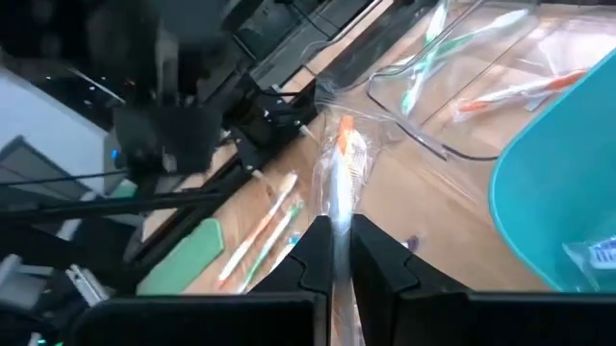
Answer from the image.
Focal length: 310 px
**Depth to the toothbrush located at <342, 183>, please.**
10.6 centimeters.

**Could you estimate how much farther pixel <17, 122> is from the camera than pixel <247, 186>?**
195.8 centimeters.

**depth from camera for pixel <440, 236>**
27.8 centimeters.

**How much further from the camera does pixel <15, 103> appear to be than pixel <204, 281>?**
209.6 centimeters.

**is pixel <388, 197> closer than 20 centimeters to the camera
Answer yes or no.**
No.

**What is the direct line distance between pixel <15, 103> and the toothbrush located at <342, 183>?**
352.2 centimeters.

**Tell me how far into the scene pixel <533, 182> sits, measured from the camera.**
16.4 centimeters.

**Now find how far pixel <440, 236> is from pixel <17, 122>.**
337.5 centimeters.

